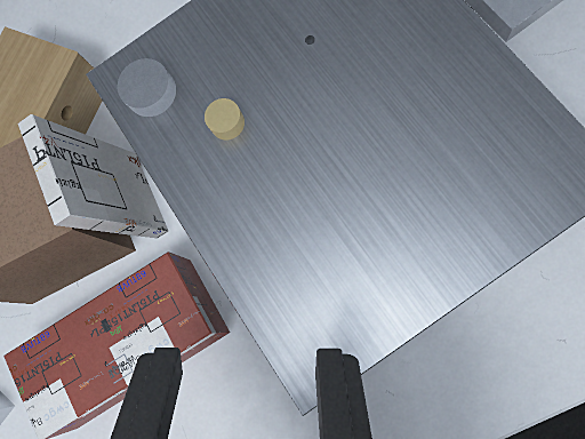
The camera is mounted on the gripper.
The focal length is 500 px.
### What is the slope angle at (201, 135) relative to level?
0 degrees.

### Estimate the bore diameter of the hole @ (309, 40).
0.5 cm.

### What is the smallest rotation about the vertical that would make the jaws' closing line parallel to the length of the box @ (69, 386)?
32 degrees.

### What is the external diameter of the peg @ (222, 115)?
1.6 cm.

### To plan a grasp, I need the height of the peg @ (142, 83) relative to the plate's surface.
1.0 cm.

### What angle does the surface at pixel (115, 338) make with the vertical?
90 degrees.

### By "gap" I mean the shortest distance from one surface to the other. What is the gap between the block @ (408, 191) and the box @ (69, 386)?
2.0 cm.

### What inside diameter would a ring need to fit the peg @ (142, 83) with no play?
2.4 cm.

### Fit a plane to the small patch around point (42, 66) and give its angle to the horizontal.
0 degrees.

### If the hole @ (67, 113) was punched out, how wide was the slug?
0.9 cm.

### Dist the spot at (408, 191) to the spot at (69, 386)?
18.9 cm.

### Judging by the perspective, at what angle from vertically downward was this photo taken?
15 degrees.

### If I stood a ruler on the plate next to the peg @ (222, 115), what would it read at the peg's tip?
0.9 cm.

